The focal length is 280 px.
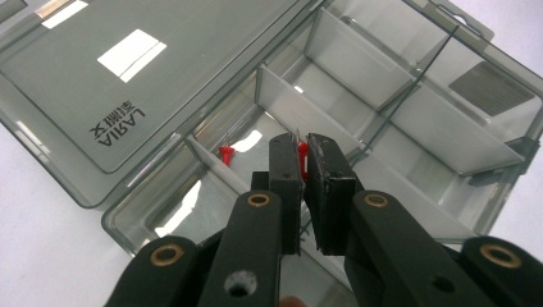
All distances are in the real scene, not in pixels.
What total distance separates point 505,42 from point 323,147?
21.4 cm

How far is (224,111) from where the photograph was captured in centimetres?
16.7

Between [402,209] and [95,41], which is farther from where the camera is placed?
[95,41]

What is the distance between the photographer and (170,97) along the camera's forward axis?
16.8 cm

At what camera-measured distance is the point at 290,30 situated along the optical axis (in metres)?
0.188

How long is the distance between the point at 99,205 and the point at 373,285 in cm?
14.0

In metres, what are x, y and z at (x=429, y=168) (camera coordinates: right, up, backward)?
(0.099, -0.009, -0.173)

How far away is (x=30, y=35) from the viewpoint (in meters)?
0.170

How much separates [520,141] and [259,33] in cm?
16.3

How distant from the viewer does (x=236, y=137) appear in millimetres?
165

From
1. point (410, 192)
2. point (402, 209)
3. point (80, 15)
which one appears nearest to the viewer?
point (402, 209)

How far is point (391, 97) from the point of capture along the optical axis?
161 mm

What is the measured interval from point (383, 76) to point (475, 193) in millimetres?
96

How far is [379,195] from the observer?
0.248 ft

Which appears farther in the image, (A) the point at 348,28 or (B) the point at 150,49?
(B) the point at 150,49

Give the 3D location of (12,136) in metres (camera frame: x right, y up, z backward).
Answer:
(-0.144, 0.010, -0.154)

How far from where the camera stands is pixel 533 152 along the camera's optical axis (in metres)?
0.142
